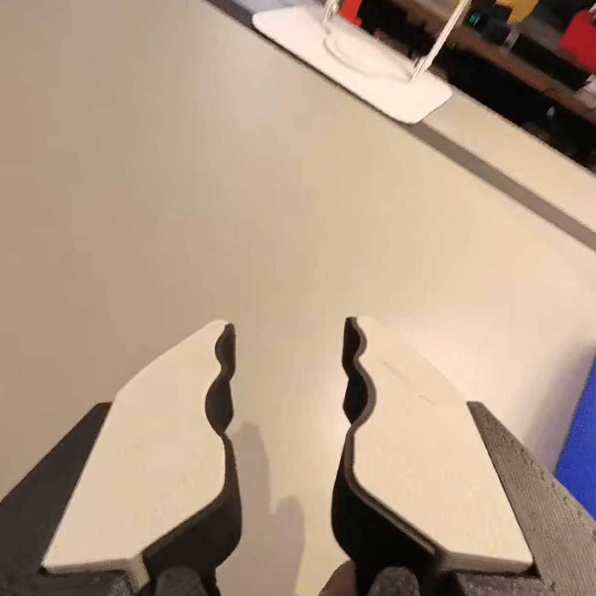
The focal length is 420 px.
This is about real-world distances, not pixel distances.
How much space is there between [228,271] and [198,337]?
0.510ft

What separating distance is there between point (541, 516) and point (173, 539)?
0.059 metres

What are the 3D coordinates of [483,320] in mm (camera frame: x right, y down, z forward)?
(138, 19, 314)

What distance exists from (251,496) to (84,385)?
0.307ft

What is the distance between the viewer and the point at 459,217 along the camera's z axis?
0.399 m

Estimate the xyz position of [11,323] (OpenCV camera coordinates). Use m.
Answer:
(-0.138, 0.014, 0.202)

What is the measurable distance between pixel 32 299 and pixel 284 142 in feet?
0.822

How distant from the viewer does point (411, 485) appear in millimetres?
70

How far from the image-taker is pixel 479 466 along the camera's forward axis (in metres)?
0.074

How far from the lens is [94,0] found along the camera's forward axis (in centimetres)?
44.1

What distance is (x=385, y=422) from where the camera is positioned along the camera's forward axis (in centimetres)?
8.5

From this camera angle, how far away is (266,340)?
0.793 feet

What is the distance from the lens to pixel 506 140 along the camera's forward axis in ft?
1.804

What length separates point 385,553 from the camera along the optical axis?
0.064 metres

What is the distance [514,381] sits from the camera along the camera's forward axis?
0.924 feet

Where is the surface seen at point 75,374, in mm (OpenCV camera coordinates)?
(-105, 37, 195)
